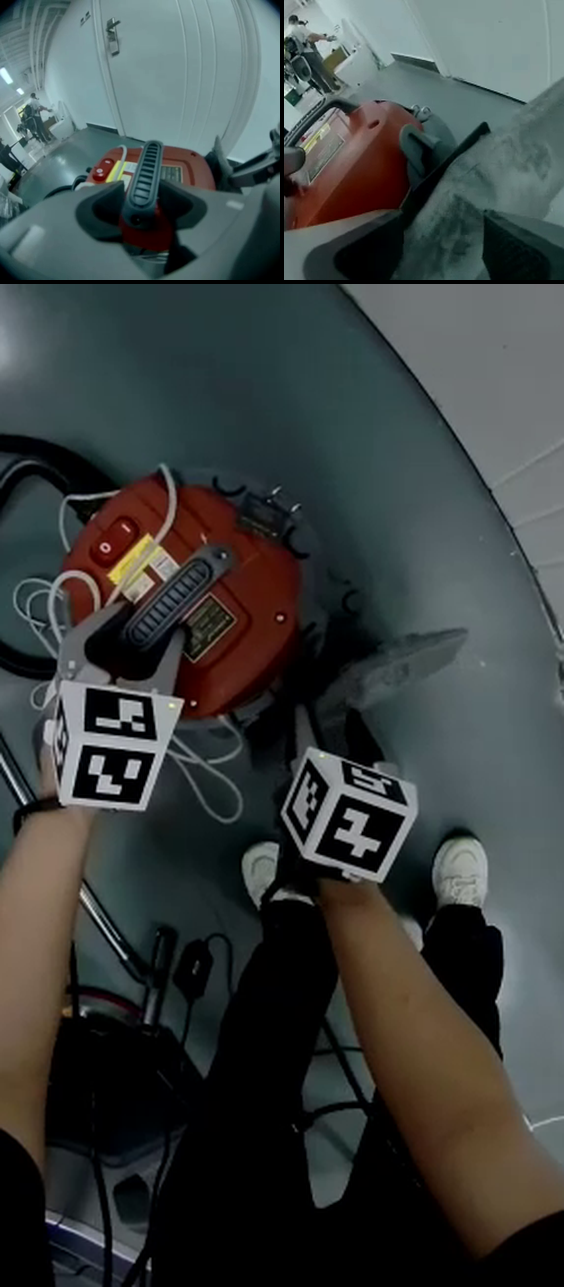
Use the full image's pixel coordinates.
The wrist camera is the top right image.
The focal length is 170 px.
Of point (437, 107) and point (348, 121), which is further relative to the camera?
point (437, 107)

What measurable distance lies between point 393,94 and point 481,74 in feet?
2.369

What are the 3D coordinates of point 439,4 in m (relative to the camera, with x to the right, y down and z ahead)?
(0.049, -0.514, 0.541)

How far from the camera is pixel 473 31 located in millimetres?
515

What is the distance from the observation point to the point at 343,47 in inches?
118.28

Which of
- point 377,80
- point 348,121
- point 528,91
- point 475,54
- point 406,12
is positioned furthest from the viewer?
point 377,80

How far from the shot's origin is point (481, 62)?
621 millimetres

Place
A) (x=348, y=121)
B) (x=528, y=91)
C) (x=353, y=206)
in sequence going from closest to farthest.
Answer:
(x=353, y=206), (x=348, y=121), (x=528, y=91)

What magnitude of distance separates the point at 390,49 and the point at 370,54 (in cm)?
112.3

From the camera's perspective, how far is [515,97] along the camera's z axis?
0.605 meters

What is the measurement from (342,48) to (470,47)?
350.6 centimetres

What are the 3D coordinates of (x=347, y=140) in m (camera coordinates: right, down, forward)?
(-0.077, 0.001, 0.167)

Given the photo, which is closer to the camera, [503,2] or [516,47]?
[503,2]

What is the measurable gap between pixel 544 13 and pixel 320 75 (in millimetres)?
3563

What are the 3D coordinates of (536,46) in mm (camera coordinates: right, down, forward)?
(304, -253, 370)

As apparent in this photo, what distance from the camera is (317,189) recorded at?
0.137m

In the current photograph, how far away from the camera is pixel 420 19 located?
2.371 feet

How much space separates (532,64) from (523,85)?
10.3 centimetres

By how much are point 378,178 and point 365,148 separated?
0.027 metres

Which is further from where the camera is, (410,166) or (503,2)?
(503,2)

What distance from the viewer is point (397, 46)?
1.329 meters

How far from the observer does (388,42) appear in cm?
143.0

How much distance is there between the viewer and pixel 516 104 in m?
0.607
